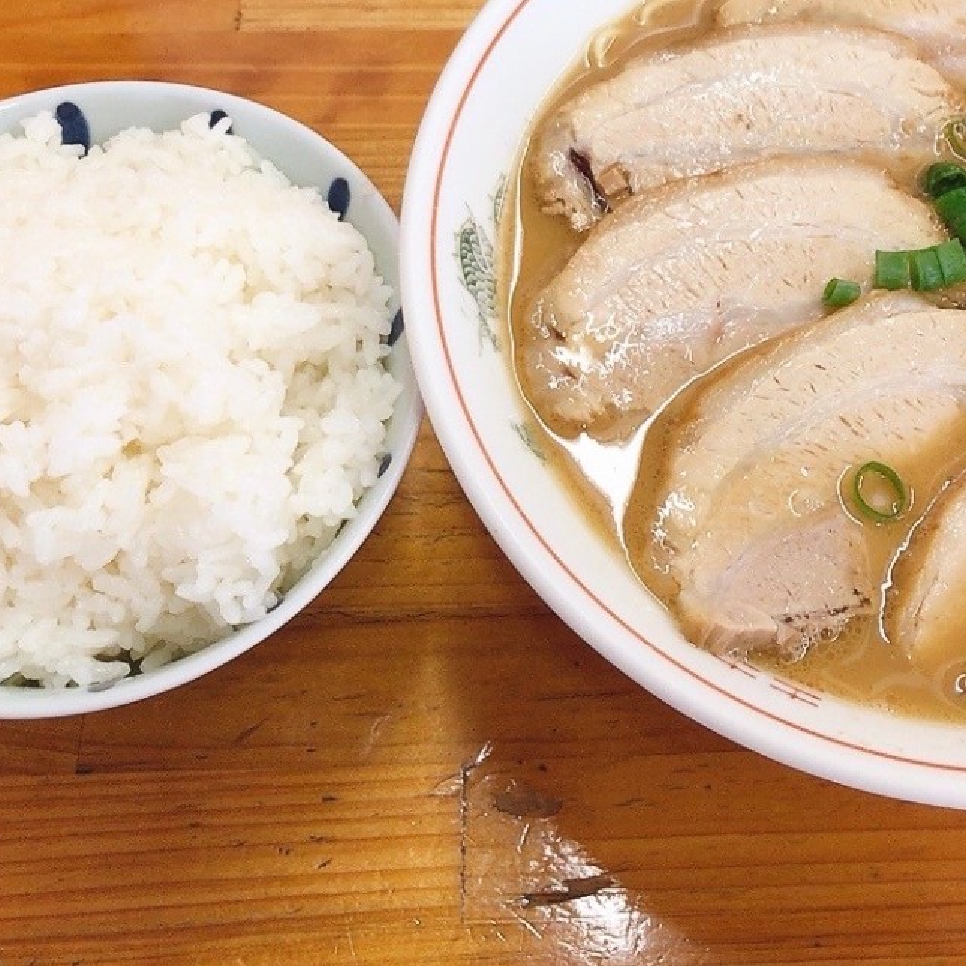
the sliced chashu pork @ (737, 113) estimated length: 8.0 cm.
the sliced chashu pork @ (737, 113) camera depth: 39.7 cm.
